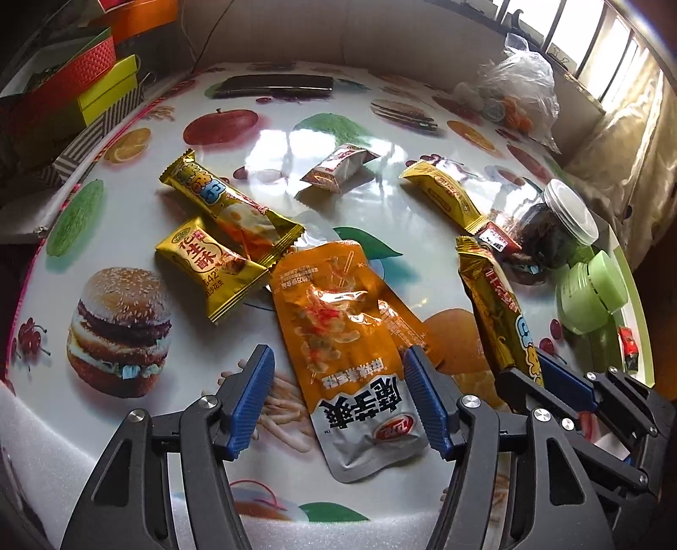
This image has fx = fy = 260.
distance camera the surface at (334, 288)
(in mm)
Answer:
Approx. 132 millimeters
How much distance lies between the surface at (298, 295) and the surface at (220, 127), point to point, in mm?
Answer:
Approx. 213 millimeters
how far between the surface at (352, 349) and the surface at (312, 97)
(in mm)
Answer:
Approx. 308 millimeters
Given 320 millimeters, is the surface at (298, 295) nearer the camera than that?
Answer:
Yes
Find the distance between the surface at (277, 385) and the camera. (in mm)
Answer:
Approx. 119 millimeters
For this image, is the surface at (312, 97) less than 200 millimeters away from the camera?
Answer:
No
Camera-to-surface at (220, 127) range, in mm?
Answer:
Approx. 214 millimeters
